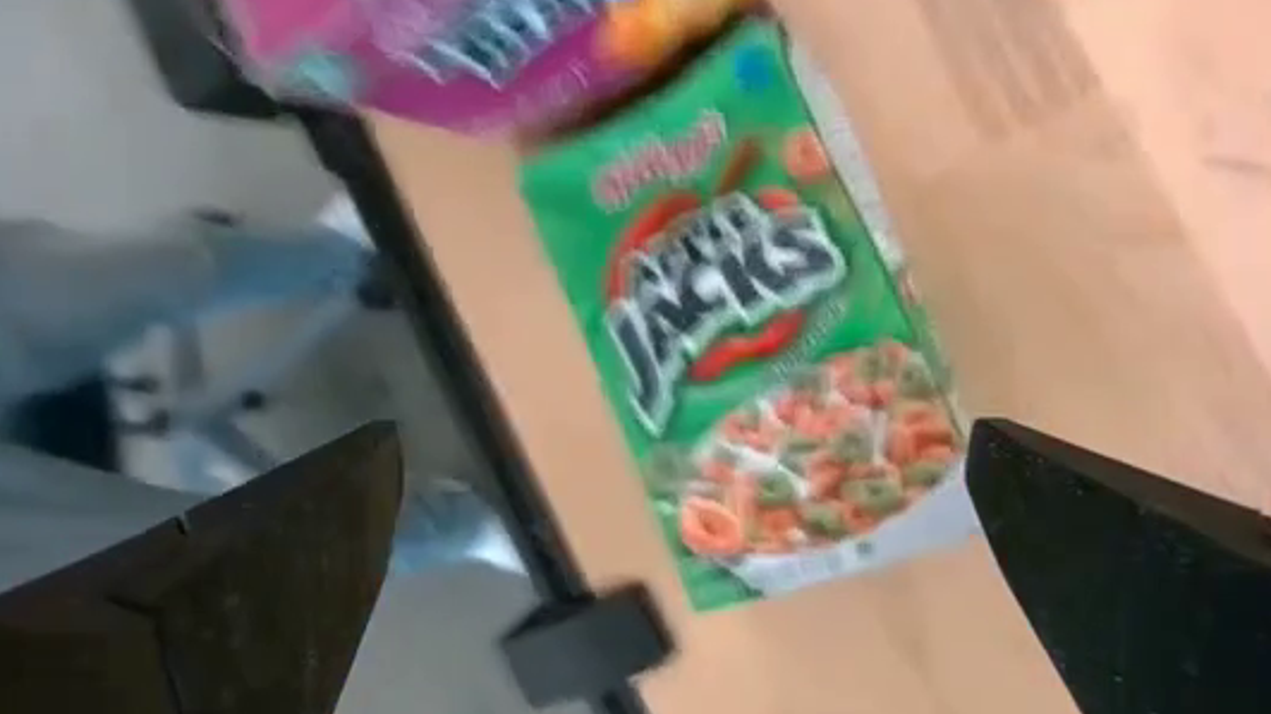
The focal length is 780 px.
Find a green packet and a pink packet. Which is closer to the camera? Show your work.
Green packet: pixel (757, 339), depth: about 16.8 cm
Pink packet: pixel (439, 3), depth: about 12.0 cm
Comparison: 12.0 < 16.8
Closer: pink packet
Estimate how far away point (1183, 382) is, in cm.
17.6
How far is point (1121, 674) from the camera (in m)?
0.079
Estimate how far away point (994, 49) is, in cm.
18.3
